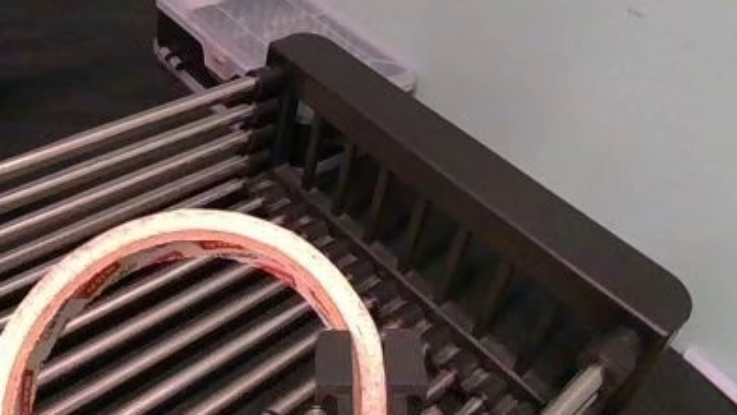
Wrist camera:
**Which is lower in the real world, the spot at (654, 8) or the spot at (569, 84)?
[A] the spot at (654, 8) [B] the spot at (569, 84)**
B

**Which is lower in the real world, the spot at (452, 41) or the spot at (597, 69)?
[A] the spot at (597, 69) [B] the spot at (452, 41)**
B

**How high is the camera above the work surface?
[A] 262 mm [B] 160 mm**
A

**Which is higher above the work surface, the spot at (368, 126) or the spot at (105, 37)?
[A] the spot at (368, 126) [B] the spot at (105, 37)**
A

